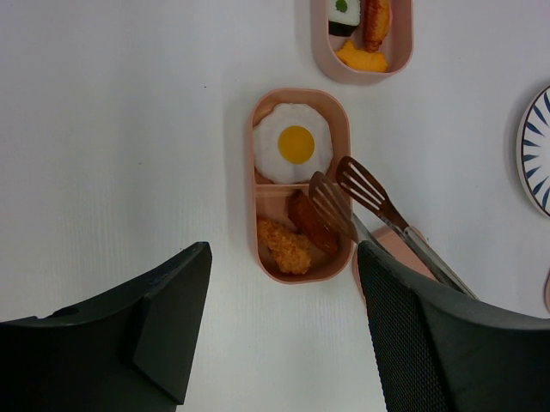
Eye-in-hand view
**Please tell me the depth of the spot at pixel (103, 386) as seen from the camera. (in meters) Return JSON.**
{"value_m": 0.067}

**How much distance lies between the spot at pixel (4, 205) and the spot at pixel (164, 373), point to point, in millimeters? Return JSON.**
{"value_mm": 291}

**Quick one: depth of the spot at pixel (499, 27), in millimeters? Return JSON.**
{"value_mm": 439}

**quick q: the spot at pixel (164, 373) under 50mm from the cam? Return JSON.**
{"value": false}

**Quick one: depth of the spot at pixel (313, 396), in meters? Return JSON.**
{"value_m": 0.375}

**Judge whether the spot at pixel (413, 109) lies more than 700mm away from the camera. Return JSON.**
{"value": false}

